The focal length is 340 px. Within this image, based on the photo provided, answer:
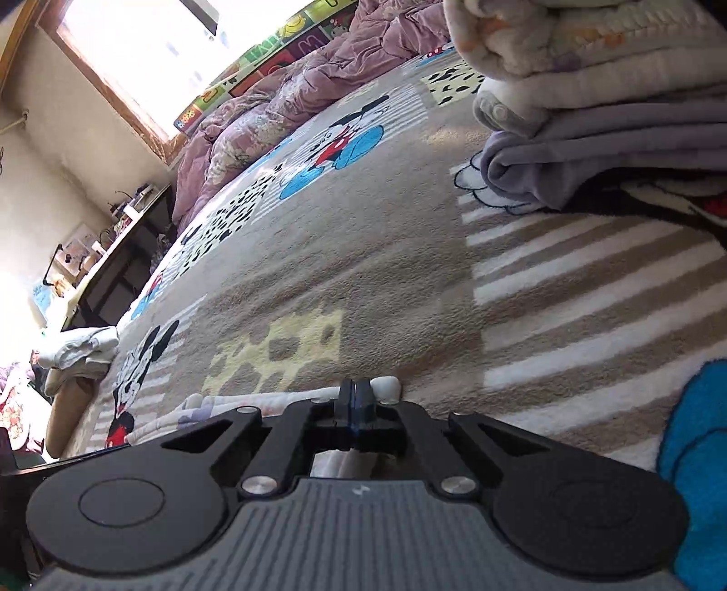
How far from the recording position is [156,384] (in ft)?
1.066

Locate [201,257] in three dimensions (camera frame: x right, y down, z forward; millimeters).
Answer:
(-304, -96, 598)

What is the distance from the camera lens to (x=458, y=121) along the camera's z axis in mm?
298

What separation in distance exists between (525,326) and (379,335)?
0.076m

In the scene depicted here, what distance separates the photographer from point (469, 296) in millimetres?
156

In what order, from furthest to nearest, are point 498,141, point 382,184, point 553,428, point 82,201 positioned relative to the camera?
point 82,201 → point 382,184 → point 498,141 → point 553,428

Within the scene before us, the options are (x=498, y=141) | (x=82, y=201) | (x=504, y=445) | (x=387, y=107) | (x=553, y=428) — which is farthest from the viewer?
(x=82, y=201)

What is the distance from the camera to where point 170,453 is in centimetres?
6.0

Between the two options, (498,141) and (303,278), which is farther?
(303,278)

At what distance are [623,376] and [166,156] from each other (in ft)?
6.742

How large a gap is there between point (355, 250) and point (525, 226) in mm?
124

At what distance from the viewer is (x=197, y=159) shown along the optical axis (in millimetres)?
1296

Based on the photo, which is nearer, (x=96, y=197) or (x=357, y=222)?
(x=357, y=222)

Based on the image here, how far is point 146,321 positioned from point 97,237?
1.819m

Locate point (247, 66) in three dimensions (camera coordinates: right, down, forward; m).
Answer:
(-0.503, -1.083, 1.182)

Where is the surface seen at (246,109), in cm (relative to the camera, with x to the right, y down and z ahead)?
(-47.1, -82.4, 118.2)

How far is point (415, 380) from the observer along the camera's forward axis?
0.474ft

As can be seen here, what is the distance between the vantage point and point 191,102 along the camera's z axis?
1.295 metres

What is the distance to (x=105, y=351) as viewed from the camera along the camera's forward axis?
1.870 feet

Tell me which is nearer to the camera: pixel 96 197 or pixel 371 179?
pixel 371 179

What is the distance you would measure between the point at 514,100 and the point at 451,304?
0.109m

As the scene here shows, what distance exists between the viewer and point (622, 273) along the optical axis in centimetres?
10.9

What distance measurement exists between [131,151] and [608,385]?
2.206 metres
